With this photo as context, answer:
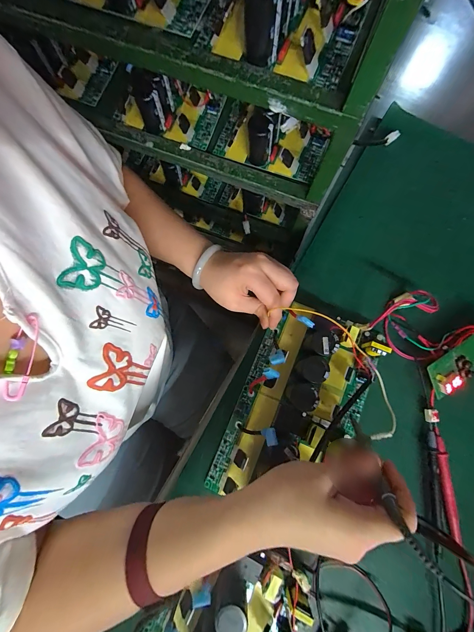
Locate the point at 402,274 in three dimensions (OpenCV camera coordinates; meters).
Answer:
(0.221, -0.056, 0.374)

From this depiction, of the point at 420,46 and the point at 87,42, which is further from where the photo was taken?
the point at 420,46

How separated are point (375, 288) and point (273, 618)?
0.382 m

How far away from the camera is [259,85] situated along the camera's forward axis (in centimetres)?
24.7

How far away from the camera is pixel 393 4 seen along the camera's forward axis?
17.0 cm

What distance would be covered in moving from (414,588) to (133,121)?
0.658 meters

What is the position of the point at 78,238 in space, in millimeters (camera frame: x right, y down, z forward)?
(-119, -58, 210)

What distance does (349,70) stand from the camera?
0.290m

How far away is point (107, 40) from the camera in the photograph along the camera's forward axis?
0.260m

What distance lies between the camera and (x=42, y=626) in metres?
0.227

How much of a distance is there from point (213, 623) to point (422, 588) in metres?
0.231

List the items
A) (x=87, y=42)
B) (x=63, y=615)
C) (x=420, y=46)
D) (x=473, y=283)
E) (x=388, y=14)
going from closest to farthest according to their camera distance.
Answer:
(x=388, y=14) < (x=63, y=615) < (x=87, y=42) < (x=473, y=283) < (x=420, y=46)

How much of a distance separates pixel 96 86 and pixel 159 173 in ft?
0.454

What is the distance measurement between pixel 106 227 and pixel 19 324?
0.343 feet

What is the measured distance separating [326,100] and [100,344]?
0.931ft

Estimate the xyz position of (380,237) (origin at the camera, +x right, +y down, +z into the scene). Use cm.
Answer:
(19.9, -10.9, 38.8)

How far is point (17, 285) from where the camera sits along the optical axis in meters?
0.183

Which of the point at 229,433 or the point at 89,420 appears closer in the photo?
the point at 89,420

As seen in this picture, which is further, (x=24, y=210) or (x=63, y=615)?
(x=63, y=615)

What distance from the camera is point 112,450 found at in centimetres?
25.7

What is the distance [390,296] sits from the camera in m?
0.360

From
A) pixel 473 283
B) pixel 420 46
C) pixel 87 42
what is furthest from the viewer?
pixel 420 46

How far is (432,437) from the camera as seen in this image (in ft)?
1.037
